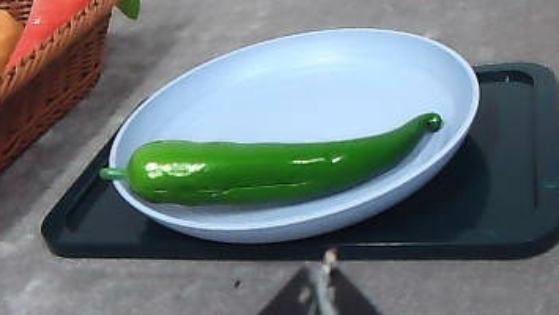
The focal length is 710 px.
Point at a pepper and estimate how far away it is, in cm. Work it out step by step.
Location: (191, 174)
Endpoints: (129, 181), (407, 153)
Span in the image = √((407 - 129)² + (181 - 153)²) = 279 px
Real span ≈ 13.7 cm
Distance = focal length · real span / span in the image = 710 · 13.7 / 279 = 34.9 cm
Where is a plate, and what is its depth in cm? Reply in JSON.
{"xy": [345, 81], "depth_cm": 43.6}
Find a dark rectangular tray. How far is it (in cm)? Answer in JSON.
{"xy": [496, 202], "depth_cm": 32.8}
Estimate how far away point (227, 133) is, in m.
0.42
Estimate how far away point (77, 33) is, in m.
0.47
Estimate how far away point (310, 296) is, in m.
0.11
